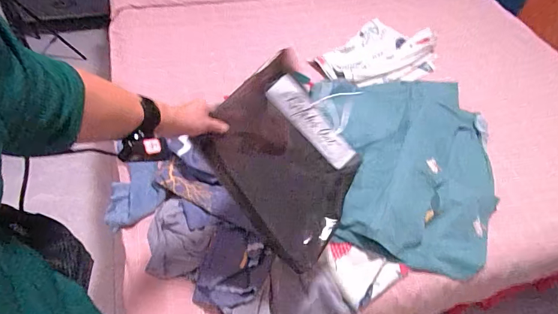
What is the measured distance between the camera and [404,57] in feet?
4.518

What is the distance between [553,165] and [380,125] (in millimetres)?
573

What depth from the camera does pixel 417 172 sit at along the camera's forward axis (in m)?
0.987

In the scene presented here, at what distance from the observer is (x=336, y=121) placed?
2.516 ft

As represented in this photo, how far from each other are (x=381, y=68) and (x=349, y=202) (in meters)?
0.711

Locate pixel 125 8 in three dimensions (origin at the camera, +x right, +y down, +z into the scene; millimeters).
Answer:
(-642, -620, 1528)

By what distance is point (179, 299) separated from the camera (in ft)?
2.673

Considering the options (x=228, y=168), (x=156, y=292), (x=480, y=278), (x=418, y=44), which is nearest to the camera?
(x=228, y=168)

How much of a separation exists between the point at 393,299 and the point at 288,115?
0.502m

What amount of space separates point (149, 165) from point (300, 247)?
0.486 m

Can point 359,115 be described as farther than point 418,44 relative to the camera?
No

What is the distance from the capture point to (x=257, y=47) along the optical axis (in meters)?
1.533

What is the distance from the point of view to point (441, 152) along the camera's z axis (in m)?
1.046

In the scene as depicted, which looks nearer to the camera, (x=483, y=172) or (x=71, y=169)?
(x=483, y=172)

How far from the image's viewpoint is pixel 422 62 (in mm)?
1379

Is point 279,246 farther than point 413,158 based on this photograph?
No

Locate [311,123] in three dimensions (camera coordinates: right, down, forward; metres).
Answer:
(0.068, -0.070, 0.758)

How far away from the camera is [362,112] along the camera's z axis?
3.473 ft

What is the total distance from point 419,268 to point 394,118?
0.442 m

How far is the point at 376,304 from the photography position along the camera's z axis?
85.5cm

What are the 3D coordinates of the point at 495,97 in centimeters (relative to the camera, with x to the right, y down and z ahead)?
(78.9, -21.6, 133.6)

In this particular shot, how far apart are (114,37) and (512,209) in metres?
1.553

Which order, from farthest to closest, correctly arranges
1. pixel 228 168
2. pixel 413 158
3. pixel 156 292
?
1. pixel 413 158
2. pixel 156 292
3. pixel 228 168
